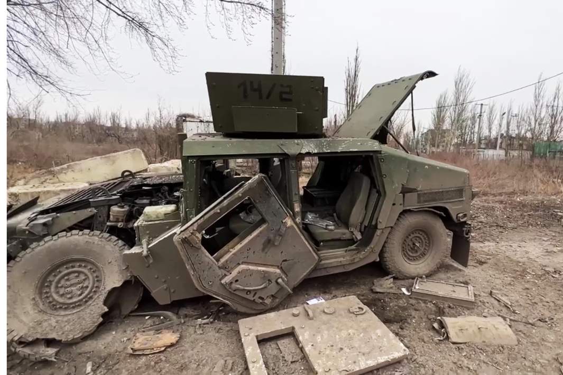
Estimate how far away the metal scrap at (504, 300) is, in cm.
327.0
